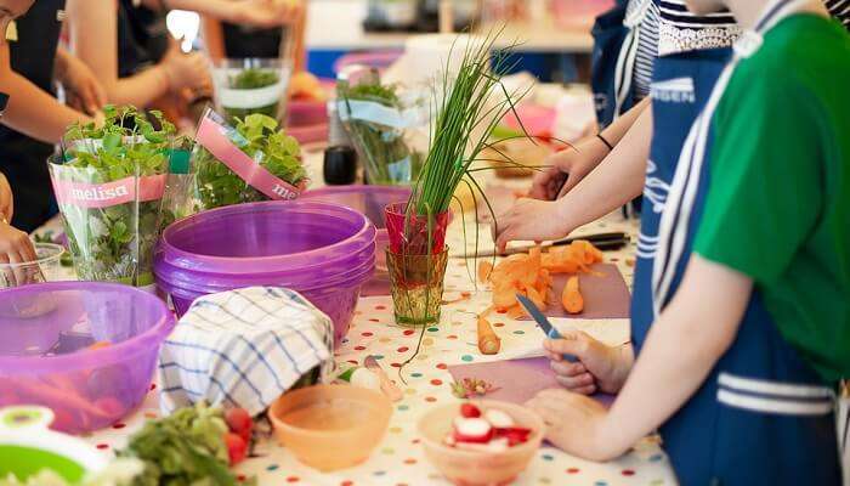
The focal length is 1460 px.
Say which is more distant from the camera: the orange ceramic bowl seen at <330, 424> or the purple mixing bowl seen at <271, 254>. The purple mixing bowl.
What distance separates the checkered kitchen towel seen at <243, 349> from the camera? About 5.1 ft.
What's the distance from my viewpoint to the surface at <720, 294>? About 4.7 ft.
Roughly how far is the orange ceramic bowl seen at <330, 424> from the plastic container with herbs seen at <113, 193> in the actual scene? About 1.3 ft.
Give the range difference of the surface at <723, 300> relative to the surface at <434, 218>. About -1.4 ft.
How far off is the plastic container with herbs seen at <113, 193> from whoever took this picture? About 5.6 ft.
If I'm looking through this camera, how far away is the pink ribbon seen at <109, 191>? About 5.6 ft.
